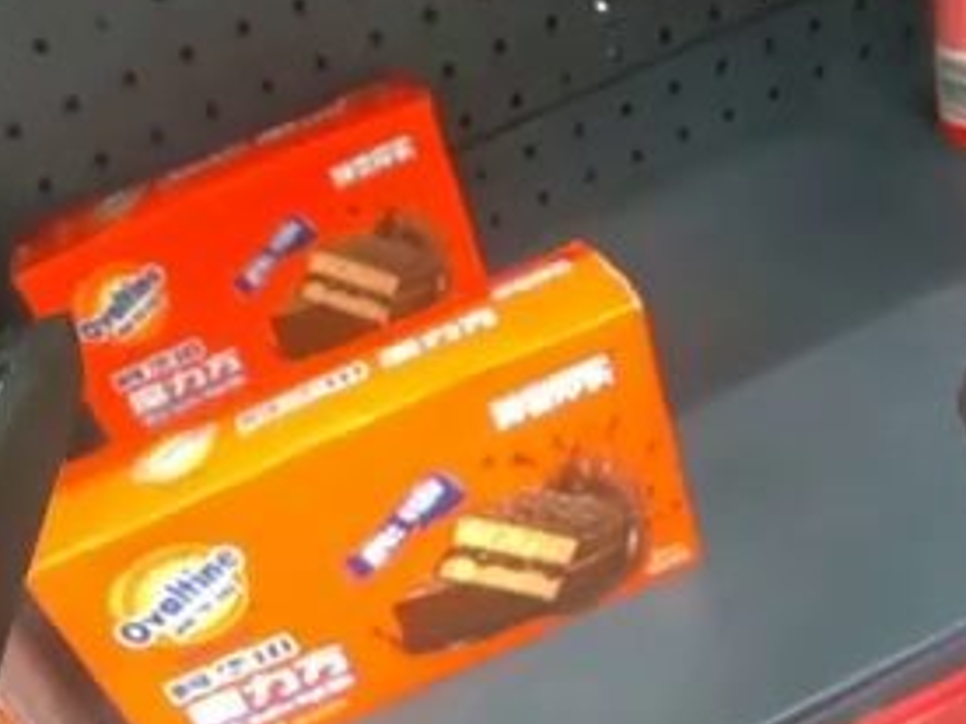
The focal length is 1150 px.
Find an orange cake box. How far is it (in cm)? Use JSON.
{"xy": [355, 536], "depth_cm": 31.1}
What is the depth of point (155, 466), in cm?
30.2
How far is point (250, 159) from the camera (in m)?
0.45
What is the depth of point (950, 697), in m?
0.30
